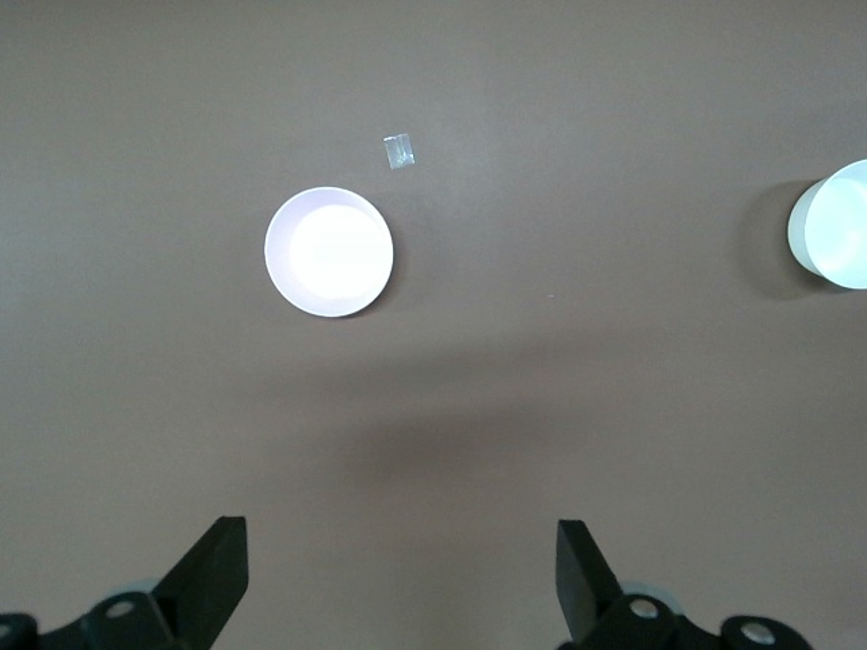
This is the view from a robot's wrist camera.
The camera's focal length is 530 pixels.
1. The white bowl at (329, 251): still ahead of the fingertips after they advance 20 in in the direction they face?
No.
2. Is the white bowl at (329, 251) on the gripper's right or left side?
Left.
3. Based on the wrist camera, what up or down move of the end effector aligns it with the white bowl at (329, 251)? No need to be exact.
4 in up.
